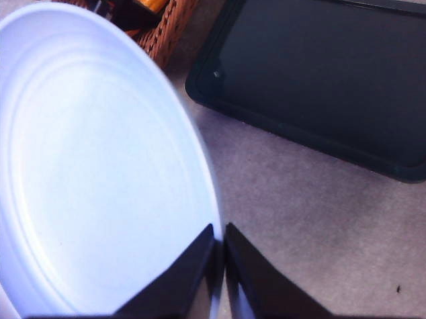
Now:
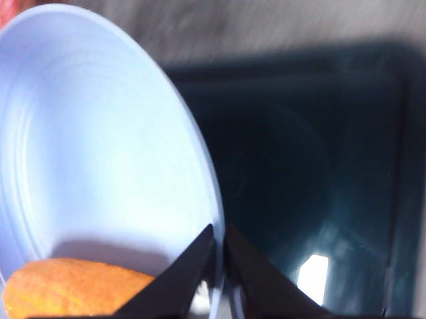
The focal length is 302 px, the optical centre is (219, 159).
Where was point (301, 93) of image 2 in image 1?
[409, 31]
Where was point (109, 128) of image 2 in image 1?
out of view
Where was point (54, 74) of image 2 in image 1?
out of view
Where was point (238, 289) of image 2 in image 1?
on the gripper
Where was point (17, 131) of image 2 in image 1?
out of view
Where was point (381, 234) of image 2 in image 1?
out of view
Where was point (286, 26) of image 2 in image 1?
out of view
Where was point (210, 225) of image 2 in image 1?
on the gripper
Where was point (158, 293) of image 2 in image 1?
on the gripper
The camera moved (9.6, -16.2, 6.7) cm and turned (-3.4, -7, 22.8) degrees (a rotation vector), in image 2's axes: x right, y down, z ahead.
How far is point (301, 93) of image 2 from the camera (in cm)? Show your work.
Same point in image 1: (409, 31)
Lens distortion: small
Without the rotation = (409, 31) rotated by (3.4, 7, -22.8) degrees = (394, -81)
Parallax in y = -81 − 93 = -174 px
Pixels from centre = -81 − 159 = -240 px
Depth = (focal length × move down − pixels from centre × move ahead) / parallax = (302 × (-16.2) − (-240) × 6.7) / (-174) = (-4892.4 − (-1608)) / (-174) = -3284.4 / (-174) = 18.9 cm
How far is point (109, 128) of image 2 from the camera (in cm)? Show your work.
Same point in image 1: out of view, so can't triangulate
Depth by eye ≈ 14.6 cm
